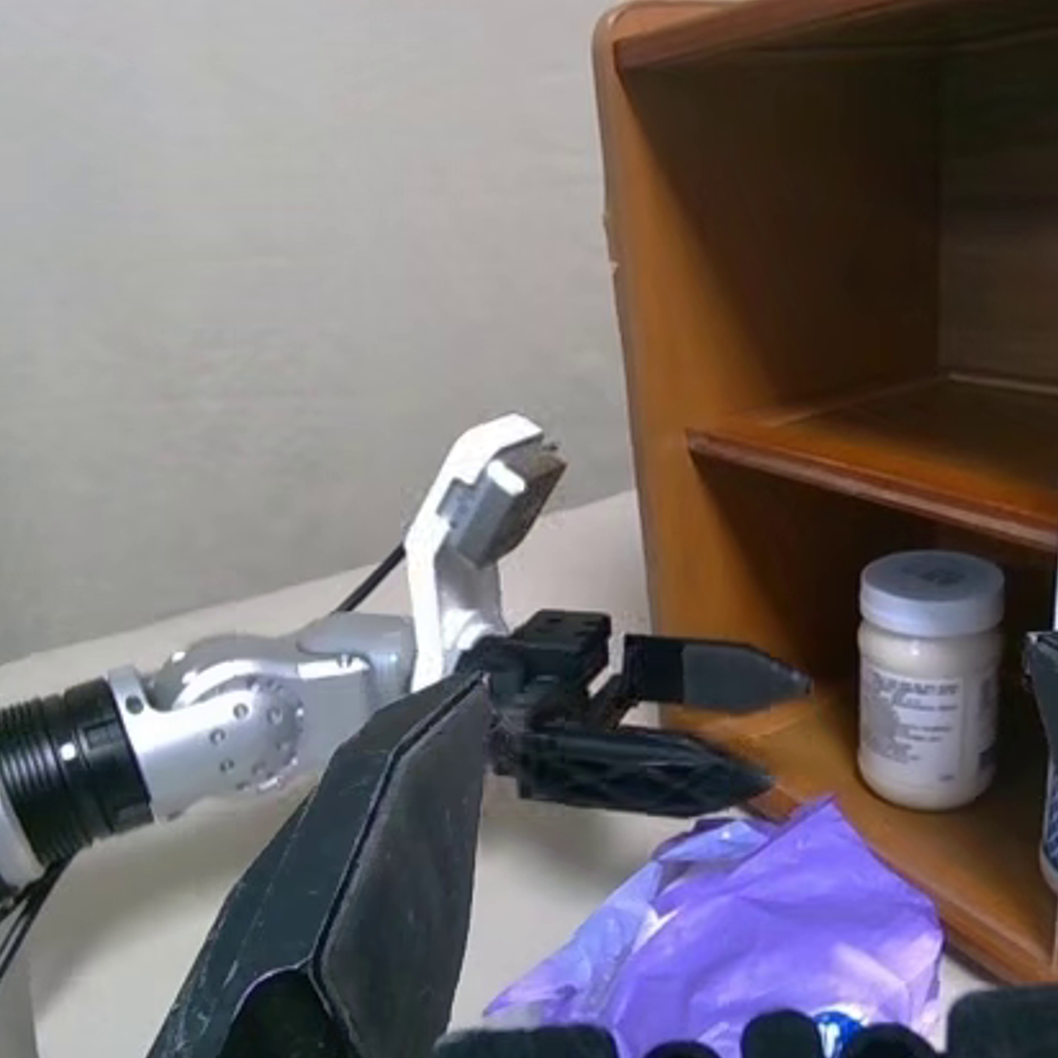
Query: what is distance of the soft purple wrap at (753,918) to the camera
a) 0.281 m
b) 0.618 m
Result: a)
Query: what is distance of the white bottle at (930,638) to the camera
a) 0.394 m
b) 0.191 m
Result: a)
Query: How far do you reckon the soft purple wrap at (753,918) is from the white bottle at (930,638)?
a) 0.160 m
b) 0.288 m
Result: a)
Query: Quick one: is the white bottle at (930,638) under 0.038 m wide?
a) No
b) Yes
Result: a)
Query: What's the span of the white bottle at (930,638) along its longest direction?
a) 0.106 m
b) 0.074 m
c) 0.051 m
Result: a)
